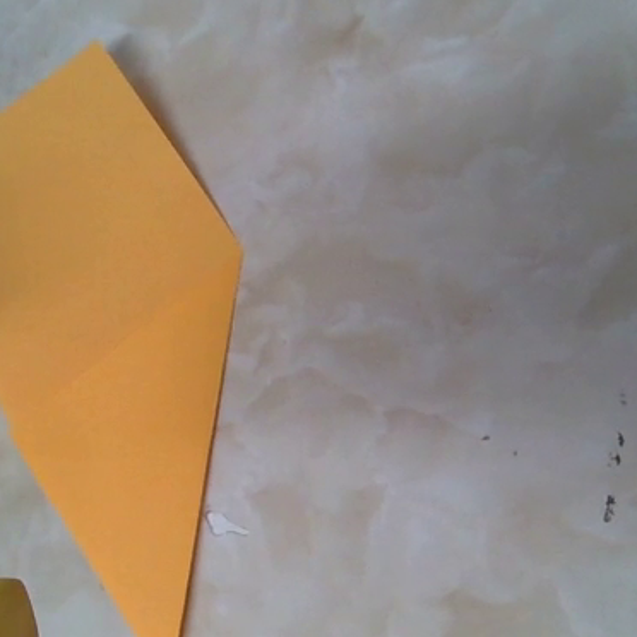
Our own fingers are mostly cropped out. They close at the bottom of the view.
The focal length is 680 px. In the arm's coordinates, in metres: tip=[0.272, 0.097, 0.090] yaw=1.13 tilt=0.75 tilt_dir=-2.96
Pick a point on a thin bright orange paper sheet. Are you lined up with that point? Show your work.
Thin bright orange paper sheet: at (79, 257)
Spot straight below the gripper: (525, 544)
Offset right in the picture ≈ -0.142 m
Offset up in the picture ≈ 0.089 m
Picture right, in the arm's axes = (cos(yaw), sin(yaw)) = (cos(1.13), sin(1.13)) = (0.427, 0.904)
Picture up, in the arm's axes = (-sin(yaw), cos(yaw)) = (-0.904, 0.427)
Move = offset right × picture right + offset up × picture up = -0.142 × (0.427, 0.904) + 0.089 × (-0.904, 0.427) = (-0.141, -0.090) m
Goal = tip + move = (0.272, 0.097) + (-0.141, -0.090) = (0.131, 0.007) m
Distance to move = √((-0.141)² + (-0.090)²) = 0.167 m
Lined up (within 0.02 m)? 0.167 ≥ 0.02, so no
